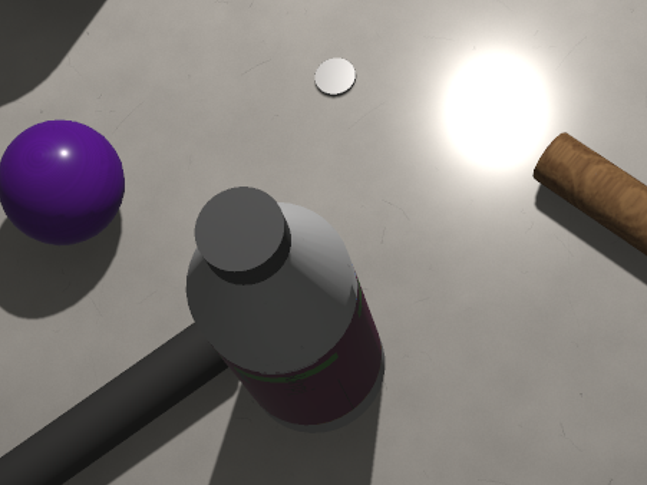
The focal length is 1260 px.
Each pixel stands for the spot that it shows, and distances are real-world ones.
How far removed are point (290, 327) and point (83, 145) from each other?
0.17 m

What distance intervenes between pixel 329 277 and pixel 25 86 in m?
0.26

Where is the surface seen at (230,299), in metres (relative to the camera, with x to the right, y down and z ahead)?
(-0.032, 0.019, 0.428)

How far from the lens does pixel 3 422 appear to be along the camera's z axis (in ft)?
1.86

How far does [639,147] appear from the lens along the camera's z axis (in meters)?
0.57

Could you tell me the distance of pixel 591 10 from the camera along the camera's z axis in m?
0.60

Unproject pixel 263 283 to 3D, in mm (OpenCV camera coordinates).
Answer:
(-20, 14, 421)

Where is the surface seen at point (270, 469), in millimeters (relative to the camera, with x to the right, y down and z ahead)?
(-23, 98, 541)

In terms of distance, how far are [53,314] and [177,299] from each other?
0.194 feet

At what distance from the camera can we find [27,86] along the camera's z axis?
0.63 meters

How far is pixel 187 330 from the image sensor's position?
0.55 m

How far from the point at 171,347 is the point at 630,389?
0.20 m

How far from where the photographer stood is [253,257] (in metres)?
0.41

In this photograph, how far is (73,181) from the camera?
550 millimetres

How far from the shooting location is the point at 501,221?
0.57 meters

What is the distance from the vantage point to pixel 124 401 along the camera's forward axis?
536 mm
